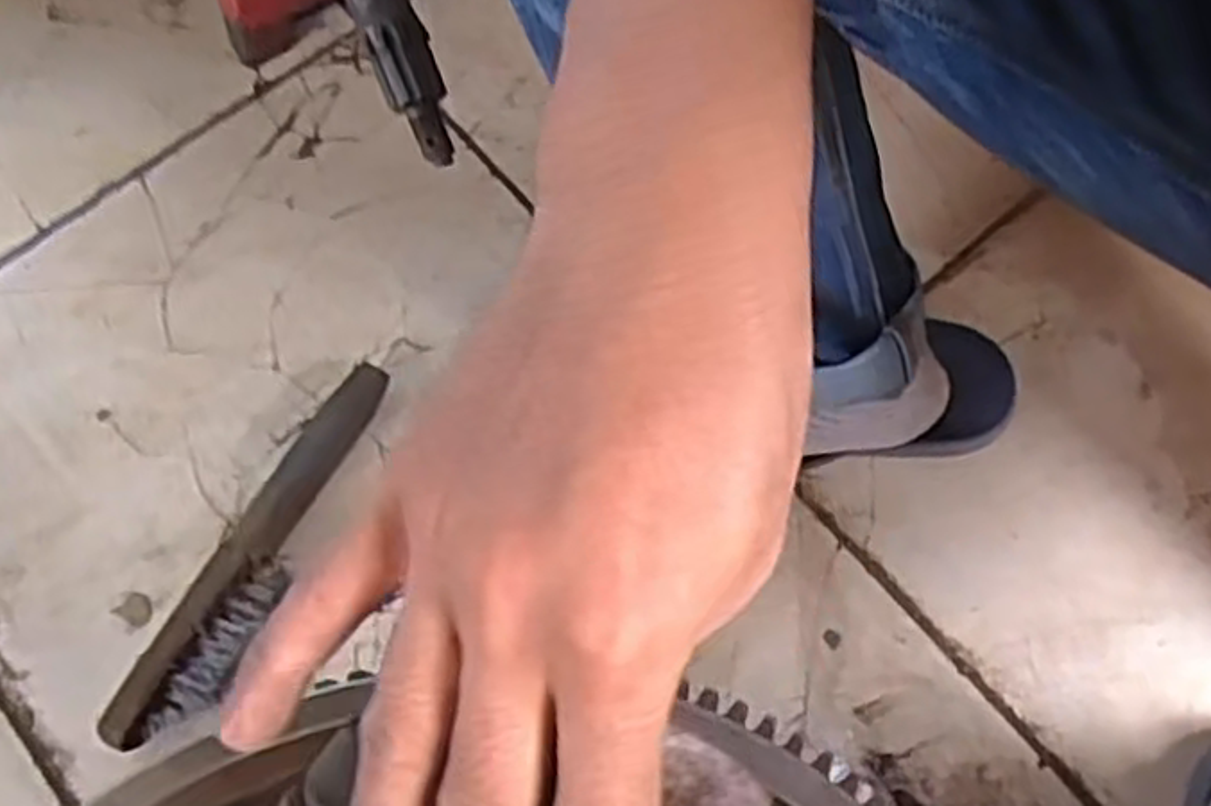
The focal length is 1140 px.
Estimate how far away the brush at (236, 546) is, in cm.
64.5
